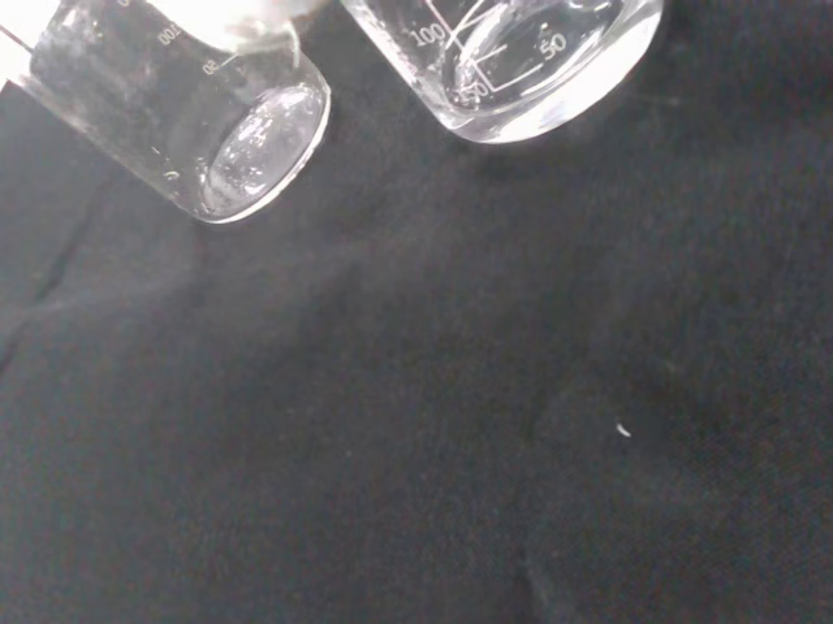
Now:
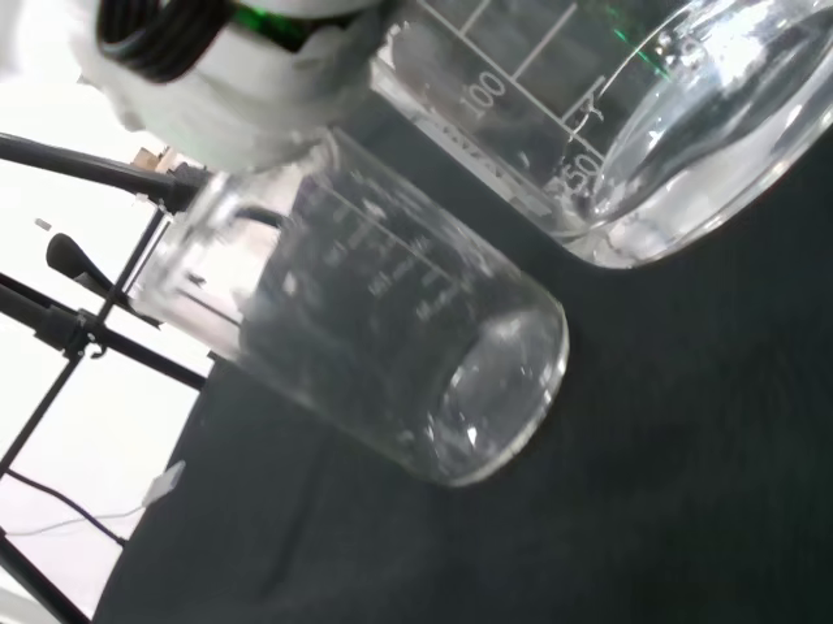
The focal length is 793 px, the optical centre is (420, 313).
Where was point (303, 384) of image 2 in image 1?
[82, 111]
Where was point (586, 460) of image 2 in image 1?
[319, 216]
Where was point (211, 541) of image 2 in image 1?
out of view
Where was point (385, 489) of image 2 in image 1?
[158, 220]
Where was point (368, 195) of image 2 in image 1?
out of view
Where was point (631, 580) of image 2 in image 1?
[328, 303]
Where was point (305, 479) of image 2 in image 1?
[86, 203]
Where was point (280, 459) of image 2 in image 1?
[63, 182]
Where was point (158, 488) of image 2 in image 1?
out of view
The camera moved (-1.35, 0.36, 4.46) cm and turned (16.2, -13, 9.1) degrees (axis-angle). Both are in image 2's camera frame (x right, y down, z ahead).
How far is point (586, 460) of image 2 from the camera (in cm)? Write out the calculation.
Match in image 1: (319, 216)
Lens distortion: small
With the camera's turn undone = (319, 216) rotated by (-16.2, 13, -9.1) degrees = (504, 445)
Disparity in x = 504 - 586 = -82 px
Pixels from centre = 504 - 420 = 84 px
Depth = (focal length · move right - pixels from centre · move ahead) / disparity = (793 · (-1.35) - 84 · 4.46) / (-82) = (-1070.55 - 374.64) / (-82) = -1445.19 / (-82) = 17.6 cm
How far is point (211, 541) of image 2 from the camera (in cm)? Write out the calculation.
Match in image 1: out of view, so can't triangulate
Depth ≈ 36.0 cm
